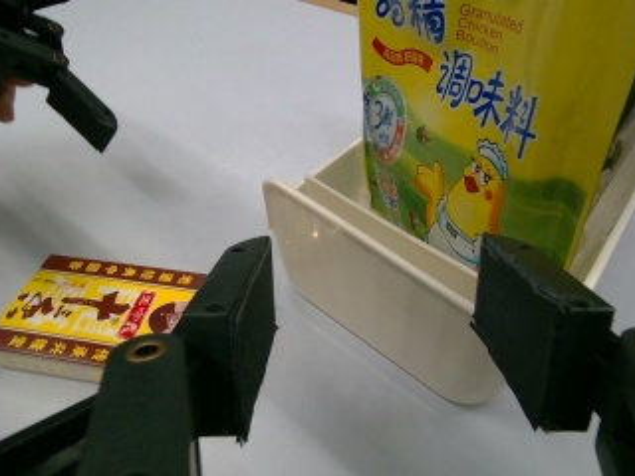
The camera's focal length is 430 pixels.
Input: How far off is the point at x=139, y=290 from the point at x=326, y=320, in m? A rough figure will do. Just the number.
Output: 0.10
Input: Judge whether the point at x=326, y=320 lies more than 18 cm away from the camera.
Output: Yes
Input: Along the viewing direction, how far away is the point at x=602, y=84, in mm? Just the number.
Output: 99
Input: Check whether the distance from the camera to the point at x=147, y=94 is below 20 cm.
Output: No
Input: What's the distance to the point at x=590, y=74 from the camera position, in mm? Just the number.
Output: 100
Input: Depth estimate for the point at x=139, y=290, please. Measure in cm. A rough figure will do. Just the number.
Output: 23
